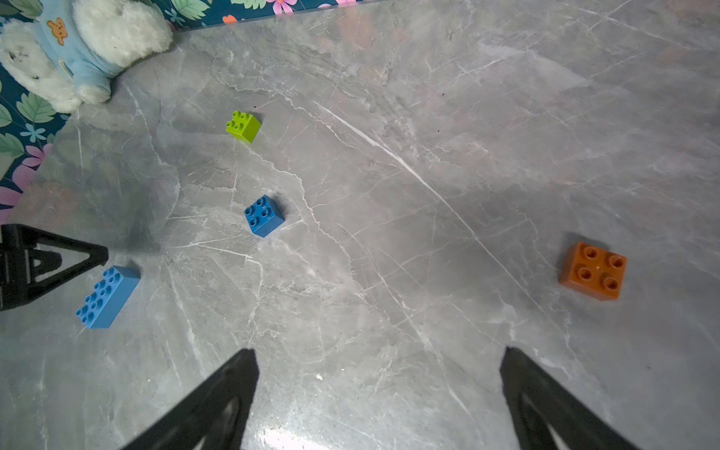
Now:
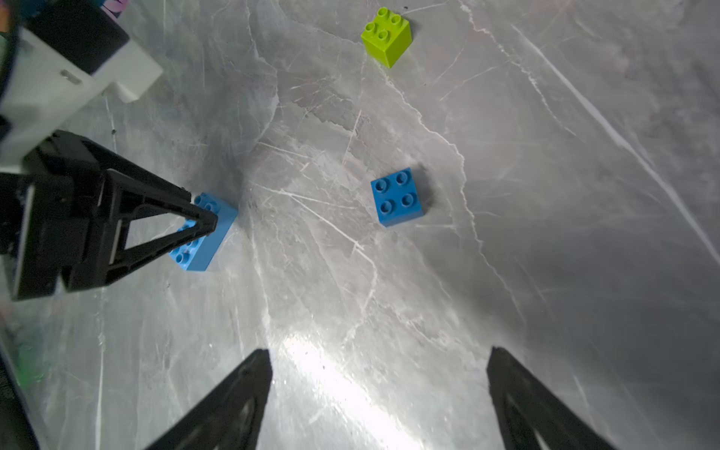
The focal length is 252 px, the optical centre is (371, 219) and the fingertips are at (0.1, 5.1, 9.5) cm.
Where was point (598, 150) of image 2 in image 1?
[365, 151]
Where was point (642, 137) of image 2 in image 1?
[382, 138]
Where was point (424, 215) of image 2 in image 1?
[284, 220]
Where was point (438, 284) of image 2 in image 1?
[299, 257]
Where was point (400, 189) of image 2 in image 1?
[260, 208]
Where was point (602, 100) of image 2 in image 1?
[362, 126]
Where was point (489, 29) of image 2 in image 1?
[302, 106]
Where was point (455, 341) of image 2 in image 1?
[315, 286]
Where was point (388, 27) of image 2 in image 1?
[240, 121]
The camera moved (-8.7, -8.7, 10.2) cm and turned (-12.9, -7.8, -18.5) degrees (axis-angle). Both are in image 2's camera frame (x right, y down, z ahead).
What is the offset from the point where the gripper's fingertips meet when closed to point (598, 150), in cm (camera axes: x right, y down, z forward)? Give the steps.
Match in image 1: (365, 151)
Lens distortion: small
Corrected for the turn = (365, 151) rotated by (12.9, 7.8, 18.5) degrees = (434, 92)
Disparity in x = 434 - 598 = -164 px
Pixels from centre = 434 - 371 = 63 px
Depth = (focal length × move right - pixels from centre × move ahead) / disparity = (252 × (-8.7) - 63 × 10.2) / (-164) = (-2192.4 - 642.6) / (-164) = -2835 / (-164) = 17.3 cm
Right of the camera ≈ 15.5 cm
Down from the camera ≈ -4.4 cm
From the fingertips = (right, down, depth) - fingertips = (15.5, -4.4, 17.3) - (0.1, 5.1, 9.5) = (15.4, -9.5, 7.8) cm
Between the fingers? no
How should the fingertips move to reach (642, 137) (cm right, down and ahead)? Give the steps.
Match in image 1: (382, 138)
Lens distortion: small
Corrected for the turn = (382, 138) rotated by (12.9, 7.8, 18.5) degrees = (458, 82)
Disparity in x = 458 - 642 = -184 px
Pixels from centre = 458 - 371 = 87 px
Depth = (focal length × move right - pixels from centre × move ahead) / disparity = (252 × (-8.7) - 87 × 10.2) / (-184) = (-2192.4 - 887.4) / (-184) = -3079.8 / (-184) = 16.7 cm
Right of the camera ≈ 17.9 cm
Down from the camera ≈ -5.1 cm
From the fingertips = (right, down, depth) - fingertips = (17.9, -5.1, 16.7) - (0.1, 5.1, 9.5) = (17.8, -10.2, 7.2) cm
Between the fingers? no
